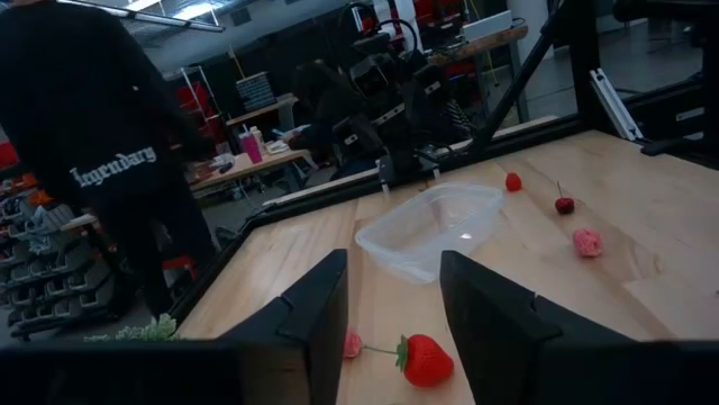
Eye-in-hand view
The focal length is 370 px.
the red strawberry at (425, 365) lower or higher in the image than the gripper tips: lower
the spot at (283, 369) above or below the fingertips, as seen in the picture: below
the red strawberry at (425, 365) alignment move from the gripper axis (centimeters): right by 4 and down by 16
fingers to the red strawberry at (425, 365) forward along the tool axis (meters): 0.13
